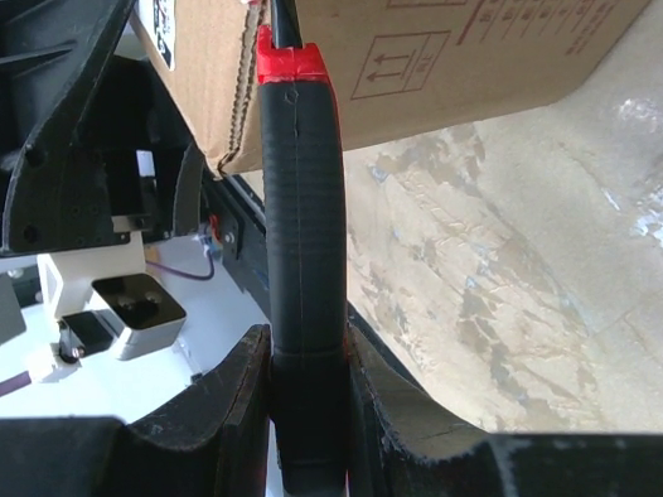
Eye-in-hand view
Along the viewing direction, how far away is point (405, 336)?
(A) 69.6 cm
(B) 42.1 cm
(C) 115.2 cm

B

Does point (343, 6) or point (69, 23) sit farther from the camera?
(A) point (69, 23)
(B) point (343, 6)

A

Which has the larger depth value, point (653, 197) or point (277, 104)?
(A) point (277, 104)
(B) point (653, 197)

B

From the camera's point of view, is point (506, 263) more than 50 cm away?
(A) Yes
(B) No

B

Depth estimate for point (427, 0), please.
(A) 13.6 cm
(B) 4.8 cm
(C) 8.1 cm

A

